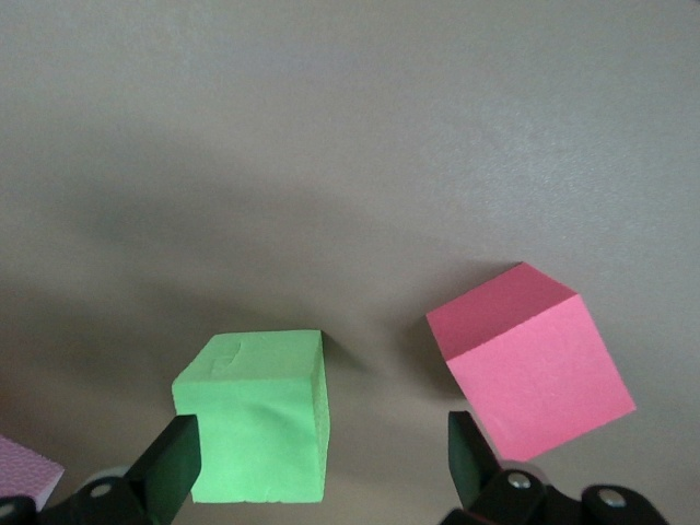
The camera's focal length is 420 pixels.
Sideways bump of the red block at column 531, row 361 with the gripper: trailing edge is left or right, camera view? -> Left.
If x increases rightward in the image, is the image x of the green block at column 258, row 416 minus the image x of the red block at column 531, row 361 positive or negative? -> Negative.
